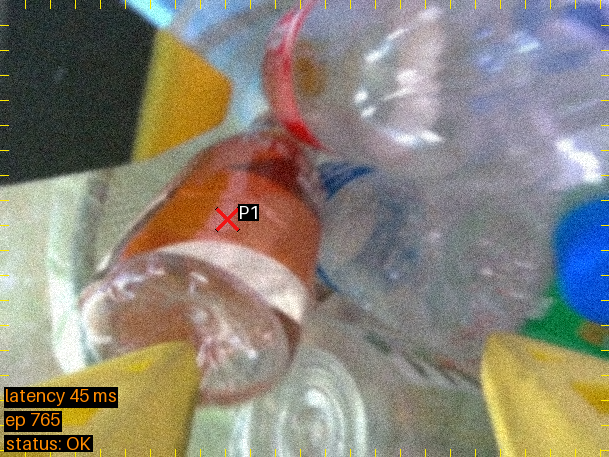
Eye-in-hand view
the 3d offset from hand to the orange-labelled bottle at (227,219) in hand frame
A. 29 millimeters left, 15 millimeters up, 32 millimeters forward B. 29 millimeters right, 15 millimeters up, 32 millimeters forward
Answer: A.
